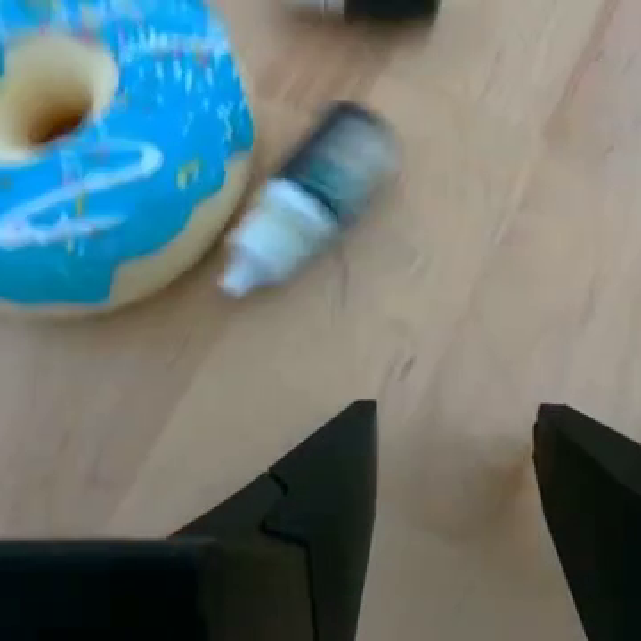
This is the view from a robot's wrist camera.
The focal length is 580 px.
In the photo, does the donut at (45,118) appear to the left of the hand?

yes

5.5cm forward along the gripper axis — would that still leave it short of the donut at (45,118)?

no

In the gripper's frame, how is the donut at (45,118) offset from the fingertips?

left 8.4cm, then up 5.4cm, then forward 3.1cm

